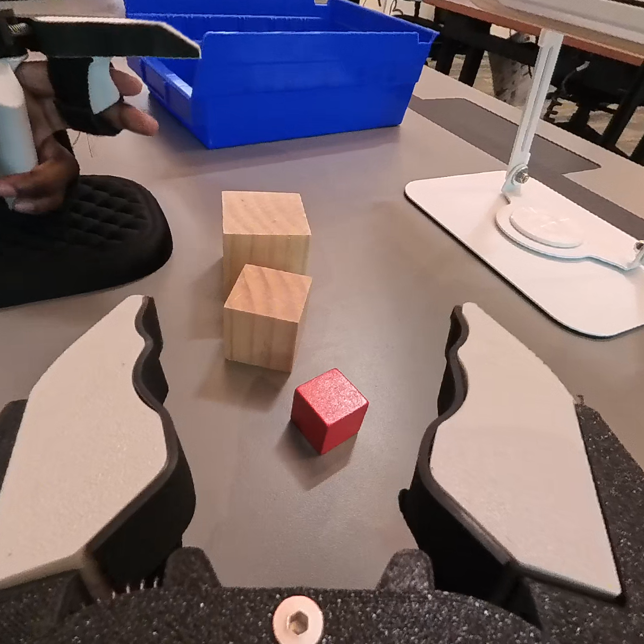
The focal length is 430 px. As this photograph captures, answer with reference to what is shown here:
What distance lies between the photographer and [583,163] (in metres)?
0.55

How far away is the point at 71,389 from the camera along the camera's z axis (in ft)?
0.28

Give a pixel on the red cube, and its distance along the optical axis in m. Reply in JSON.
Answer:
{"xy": [328, 409], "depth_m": 0.192}

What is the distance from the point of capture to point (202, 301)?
0.882ft

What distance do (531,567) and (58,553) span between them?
6.6 cm

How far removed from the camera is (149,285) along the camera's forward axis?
0.27m

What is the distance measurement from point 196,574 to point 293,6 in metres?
0.69

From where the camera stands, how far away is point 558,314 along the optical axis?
304 millimetres

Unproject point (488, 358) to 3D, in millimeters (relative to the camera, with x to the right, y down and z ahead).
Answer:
(38, 9, 100)

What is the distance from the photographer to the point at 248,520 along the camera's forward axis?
17.5 centimetres

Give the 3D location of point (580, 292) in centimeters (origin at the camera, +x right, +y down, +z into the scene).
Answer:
(19.2, -2.1, 32.8)

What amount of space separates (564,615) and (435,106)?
704 millimetres

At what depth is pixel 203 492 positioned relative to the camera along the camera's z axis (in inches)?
7.11

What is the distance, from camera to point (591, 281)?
1.119 ft
